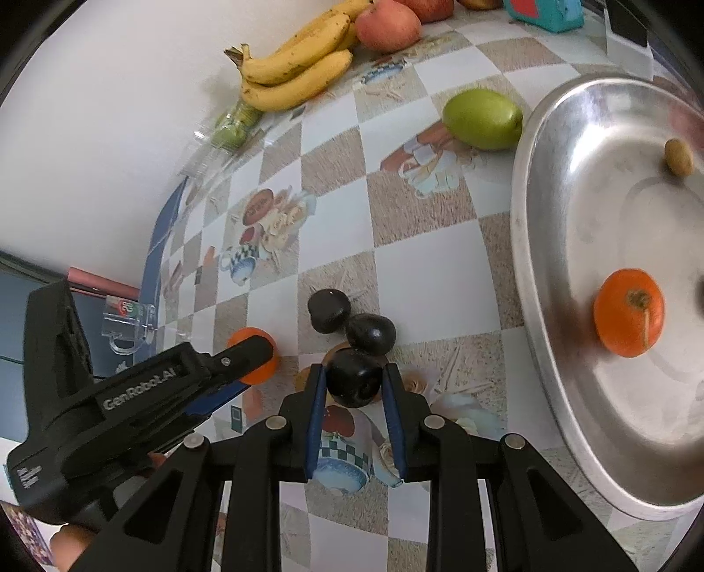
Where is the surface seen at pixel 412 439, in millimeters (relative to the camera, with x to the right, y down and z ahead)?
(18, 41, 72)

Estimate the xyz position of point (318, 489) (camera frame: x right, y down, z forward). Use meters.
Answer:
(-0.022, 0.128, 0.153)

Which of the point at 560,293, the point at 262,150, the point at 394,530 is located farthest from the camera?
the point at 262,150

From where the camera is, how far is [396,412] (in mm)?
84

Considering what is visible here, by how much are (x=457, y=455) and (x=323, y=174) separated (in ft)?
0.705

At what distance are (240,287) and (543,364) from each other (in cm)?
24.6

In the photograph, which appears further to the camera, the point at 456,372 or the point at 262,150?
the point at 262,150

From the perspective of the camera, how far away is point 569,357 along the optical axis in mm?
81

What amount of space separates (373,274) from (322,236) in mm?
55

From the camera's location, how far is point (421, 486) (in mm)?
118

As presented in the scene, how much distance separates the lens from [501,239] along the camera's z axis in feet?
0.397

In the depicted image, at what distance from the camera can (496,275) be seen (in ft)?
0.394

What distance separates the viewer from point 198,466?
0.054 m

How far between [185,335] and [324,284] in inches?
9.68

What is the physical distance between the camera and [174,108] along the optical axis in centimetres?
33.8

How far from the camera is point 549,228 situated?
0.093 m

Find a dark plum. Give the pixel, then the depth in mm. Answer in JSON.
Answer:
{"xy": [354, 378], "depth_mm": 116}

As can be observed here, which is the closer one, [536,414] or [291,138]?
[536,414]

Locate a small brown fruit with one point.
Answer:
(678,157)

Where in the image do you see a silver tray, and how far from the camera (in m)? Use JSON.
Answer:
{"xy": [541, 185], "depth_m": 0.091}
